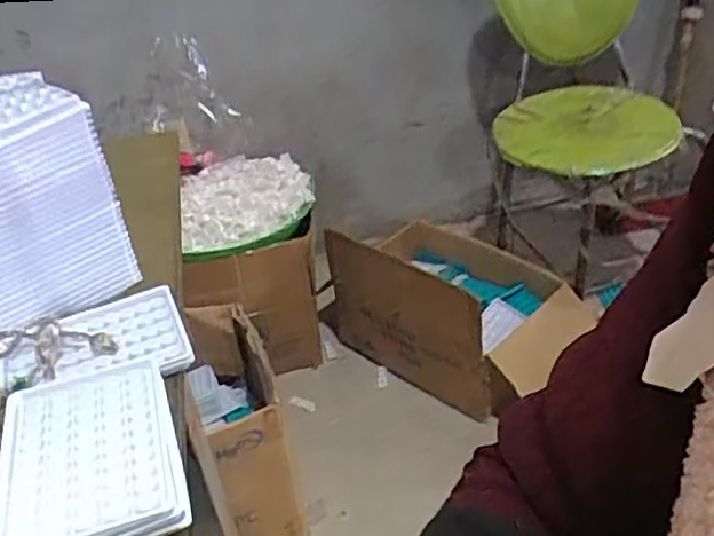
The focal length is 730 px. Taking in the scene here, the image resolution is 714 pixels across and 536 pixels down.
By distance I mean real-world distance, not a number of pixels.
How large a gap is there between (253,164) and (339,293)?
1.063ft

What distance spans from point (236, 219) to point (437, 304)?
0.423 meters

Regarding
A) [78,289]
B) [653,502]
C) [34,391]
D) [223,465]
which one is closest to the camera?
[653,502]

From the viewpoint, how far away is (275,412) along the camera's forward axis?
1039 mm

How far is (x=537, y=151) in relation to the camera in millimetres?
1322

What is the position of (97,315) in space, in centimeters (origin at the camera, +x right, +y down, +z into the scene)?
(-19.8, 3.6, 55.9)

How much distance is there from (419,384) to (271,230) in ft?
1.397

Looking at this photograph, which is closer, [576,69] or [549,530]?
[549,530]

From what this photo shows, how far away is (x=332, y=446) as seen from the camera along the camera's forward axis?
135.6 cm

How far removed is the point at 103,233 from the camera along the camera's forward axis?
1.895 ft

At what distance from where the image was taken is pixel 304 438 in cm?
136.5

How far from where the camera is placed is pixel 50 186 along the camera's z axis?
0.528m

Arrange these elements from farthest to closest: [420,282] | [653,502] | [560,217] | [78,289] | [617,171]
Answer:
[560,217] > [420,282] > [617,171] > [78,289] > [653,502]

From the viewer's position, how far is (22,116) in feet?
1.738

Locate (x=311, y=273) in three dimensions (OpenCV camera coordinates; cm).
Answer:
(-8.9, 1.0, 143.5)

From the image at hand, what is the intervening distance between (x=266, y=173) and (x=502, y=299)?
21.24 inches

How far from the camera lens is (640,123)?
1.337 m

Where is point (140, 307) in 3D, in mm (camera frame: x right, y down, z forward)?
(-166, 30, 558)

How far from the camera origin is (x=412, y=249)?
1775 millimetres

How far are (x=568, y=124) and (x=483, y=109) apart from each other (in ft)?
0.829

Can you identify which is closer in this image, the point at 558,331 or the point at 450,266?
the point at 558,331

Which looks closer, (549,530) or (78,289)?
(549,530)

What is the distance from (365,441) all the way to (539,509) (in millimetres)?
1041
